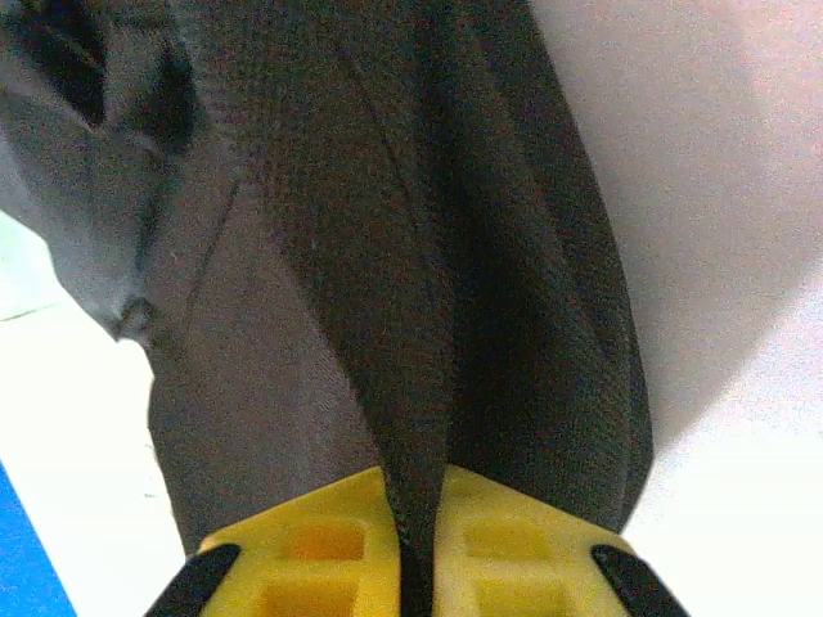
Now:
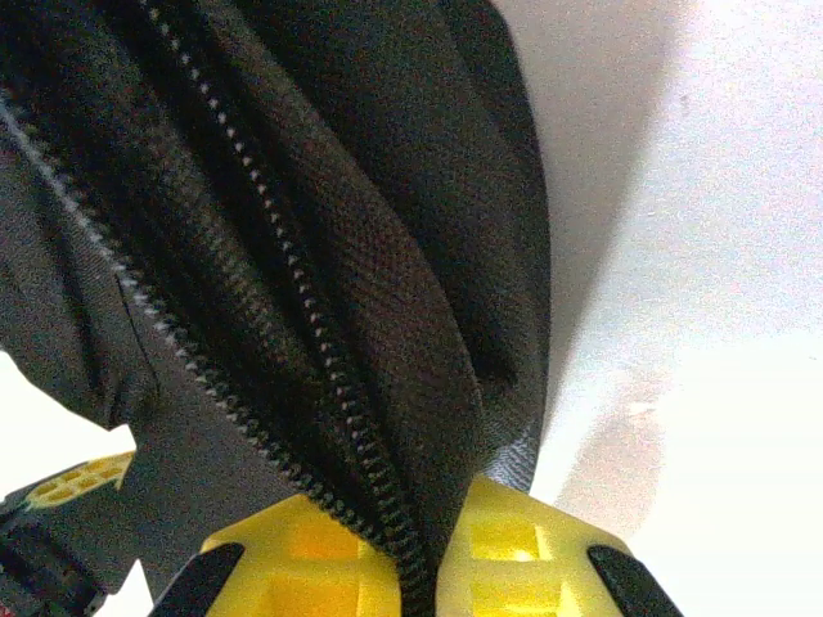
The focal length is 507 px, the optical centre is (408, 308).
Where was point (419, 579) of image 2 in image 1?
on the gripper
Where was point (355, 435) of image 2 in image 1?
moved
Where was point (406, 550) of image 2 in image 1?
on the gripper
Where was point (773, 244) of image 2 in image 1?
out of view
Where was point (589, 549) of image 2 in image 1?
on the gripper
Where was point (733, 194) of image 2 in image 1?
out of view
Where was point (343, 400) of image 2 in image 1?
moved
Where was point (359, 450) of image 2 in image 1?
moved
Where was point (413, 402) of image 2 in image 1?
moved
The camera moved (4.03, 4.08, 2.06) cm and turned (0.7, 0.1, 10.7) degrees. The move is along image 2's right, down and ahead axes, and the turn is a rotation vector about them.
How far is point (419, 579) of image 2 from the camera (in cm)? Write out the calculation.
Match in image 1: it moves with the camera, so can't triangulate
Depth ≈ 6.3 cm
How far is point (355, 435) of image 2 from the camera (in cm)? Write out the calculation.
Match in image 1: it moved, so can't triangulate
Depth ≈ 6.7 cm
